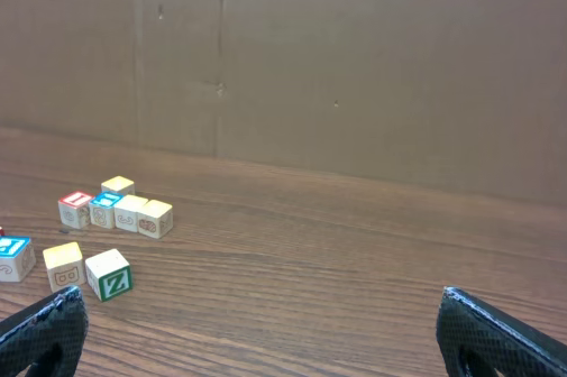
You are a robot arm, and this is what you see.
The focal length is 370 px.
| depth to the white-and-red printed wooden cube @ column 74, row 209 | 16 inches |
